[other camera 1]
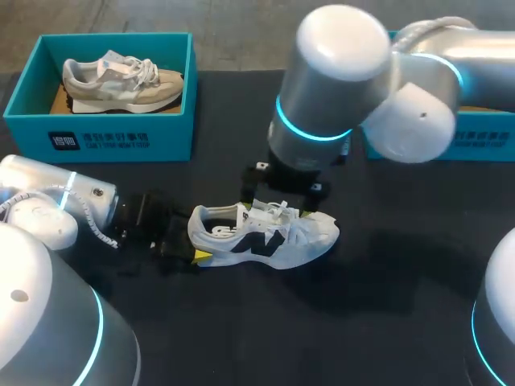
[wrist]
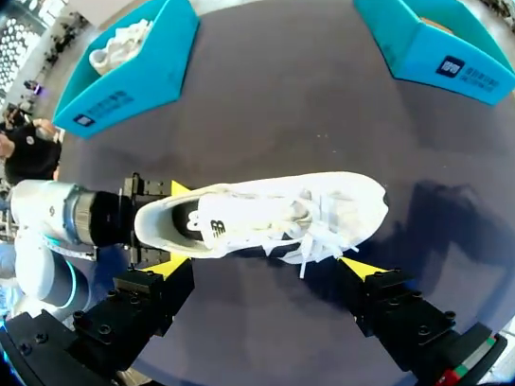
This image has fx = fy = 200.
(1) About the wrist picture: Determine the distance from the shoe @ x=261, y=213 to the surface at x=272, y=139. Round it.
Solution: 15 cm
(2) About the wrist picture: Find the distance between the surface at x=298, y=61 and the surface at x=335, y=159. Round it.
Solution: 19 cm
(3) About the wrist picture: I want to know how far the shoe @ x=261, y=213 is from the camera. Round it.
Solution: 18 cm
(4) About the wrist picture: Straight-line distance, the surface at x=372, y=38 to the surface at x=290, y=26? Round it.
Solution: 18 cm
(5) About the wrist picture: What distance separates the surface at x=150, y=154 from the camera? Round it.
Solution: 33 cm
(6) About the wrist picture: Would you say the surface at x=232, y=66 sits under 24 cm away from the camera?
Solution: Nope
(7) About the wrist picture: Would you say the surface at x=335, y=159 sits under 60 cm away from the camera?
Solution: Yep
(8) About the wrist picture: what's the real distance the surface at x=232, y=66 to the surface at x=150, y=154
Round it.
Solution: 23 cm
